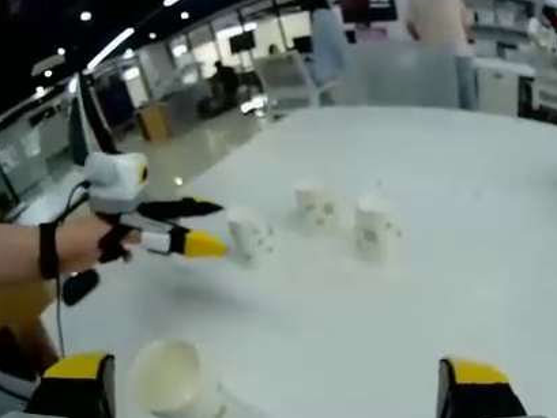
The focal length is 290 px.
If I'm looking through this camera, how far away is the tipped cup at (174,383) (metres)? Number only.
0.186
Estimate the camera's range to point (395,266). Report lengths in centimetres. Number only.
35.6
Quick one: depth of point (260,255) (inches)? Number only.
16.3
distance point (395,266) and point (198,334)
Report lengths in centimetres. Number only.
27.3
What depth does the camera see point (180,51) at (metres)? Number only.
5.061
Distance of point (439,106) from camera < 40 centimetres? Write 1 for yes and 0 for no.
0
